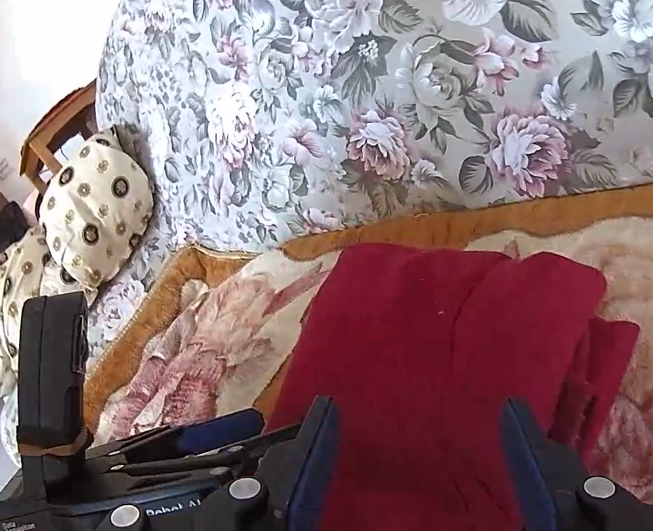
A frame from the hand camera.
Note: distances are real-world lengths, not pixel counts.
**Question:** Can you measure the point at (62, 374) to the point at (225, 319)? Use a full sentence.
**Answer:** The real-world distance between the point at (62, 374) and the point at (225, 319) is approximately 15.5 inches.

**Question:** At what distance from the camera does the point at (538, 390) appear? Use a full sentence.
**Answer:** Seen from the camera, the point at (538, 390) lies at a depth of 5.5 inches.

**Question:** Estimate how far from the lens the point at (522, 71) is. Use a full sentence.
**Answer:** The camera sees the point at (522, 71) at a depth of 11.9 inches.

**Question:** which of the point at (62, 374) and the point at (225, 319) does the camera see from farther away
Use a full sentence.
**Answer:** Between the point at (62, 374) and the point at (225, 319), the object deeper in the scene is the point at (225, 319).

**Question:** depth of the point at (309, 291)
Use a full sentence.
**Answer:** The estimated depth of the point at (309, 291) from the camera is 17.9 inches.

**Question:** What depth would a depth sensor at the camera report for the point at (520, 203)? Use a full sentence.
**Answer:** The camera's distance to the point at (520, 203) comes out to 14.1 inches.

